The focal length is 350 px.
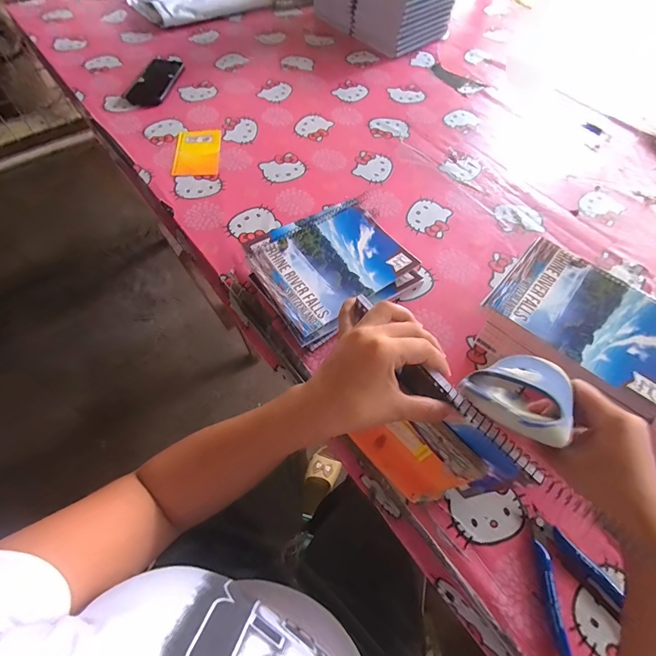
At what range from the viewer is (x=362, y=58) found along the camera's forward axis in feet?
2.847

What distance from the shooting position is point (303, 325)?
1.443 feet

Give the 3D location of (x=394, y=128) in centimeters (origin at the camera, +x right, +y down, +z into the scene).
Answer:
(13.7, -40.8, 72.1)

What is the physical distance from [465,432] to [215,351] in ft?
4.532

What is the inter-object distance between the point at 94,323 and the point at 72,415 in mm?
355

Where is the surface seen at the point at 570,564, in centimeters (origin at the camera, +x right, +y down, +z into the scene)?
(24.3, 23.6, 35.2)

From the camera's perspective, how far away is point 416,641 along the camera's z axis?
45.9 centimetres

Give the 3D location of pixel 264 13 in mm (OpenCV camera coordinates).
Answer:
(-174, -854, 957)

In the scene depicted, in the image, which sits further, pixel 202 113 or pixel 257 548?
pixel 202 113

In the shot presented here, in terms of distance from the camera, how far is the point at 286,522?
0.575m

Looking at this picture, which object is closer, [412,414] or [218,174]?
[412,414]

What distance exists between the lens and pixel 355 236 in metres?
0.518

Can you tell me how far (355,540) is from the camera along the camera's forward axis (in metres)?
0.543

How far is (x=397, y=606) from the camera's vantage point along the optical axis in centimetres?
48.4

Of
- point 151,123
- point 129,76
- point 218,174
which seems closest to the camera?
point 218,174

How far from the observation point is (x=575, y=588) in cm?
34.3

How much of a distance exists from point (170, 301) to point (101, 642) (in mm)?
1501

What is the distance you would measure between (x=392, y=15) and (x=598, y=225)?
754 millimetres

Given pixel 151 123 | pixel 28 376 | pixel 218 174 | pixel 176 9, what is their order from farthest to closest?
pixel 28 376 → pixel 176 9 → pixel 151 123 → pixel 218 174

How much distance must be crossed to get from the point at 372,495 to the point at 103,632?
0.323 metres

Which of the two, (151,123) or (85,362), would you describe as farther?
(85,362)

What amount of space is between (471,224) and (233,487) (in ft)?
1.755

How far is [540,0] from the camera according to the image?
4.780 ft
